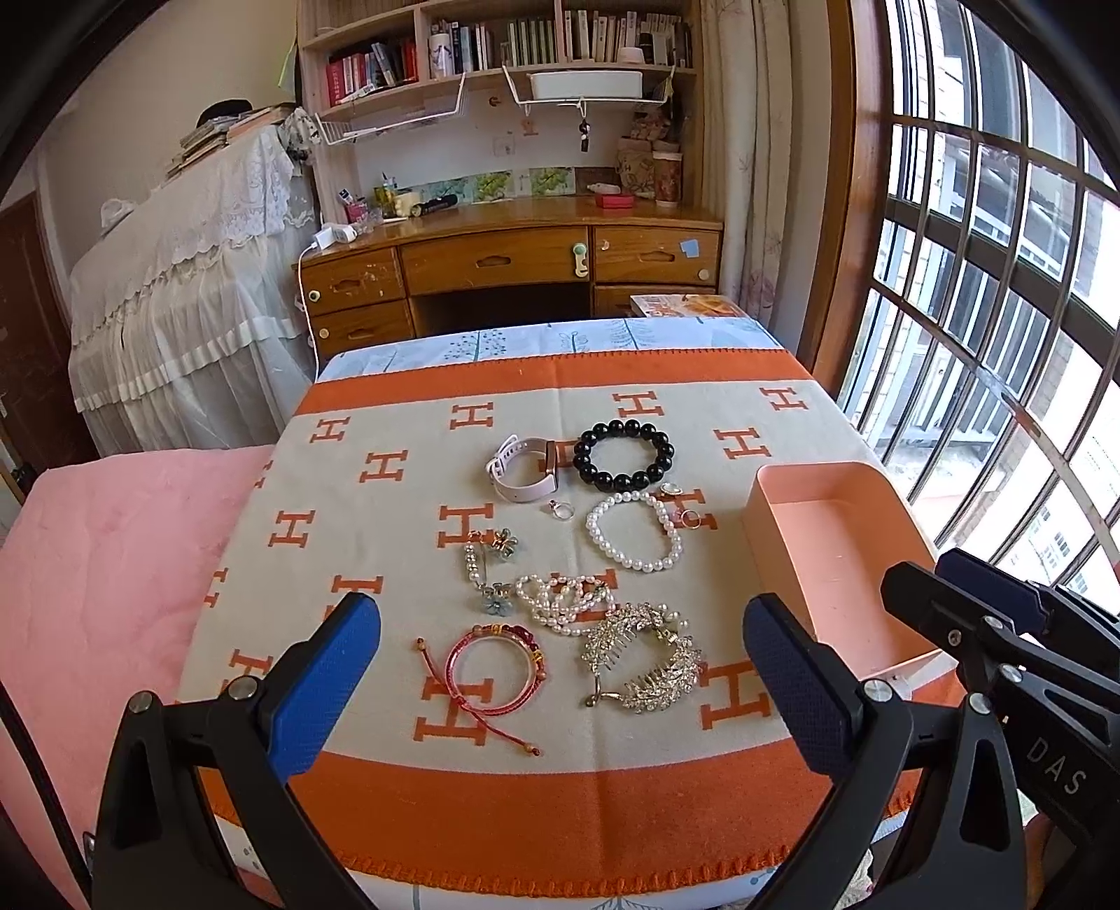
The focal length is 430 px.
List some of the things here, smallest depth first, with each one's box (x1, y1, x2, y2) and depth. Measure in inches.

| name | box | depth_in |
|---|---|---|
| red string bracelet | [416, 624, 547, 756] | 10.4 |
| white pearl bracelet | [513, 575, 615, 636] | 11.1 |
| pink plastic tray | [744, 462, 936, 679] | 11.8 |
| black bead bracelet | [572, 419, 675, 493] | 13.8 |
| book | [630, 294, 746, 317] | 34.7 |
| wooden desk | [302, 197, 722, 357] | 40.5 |

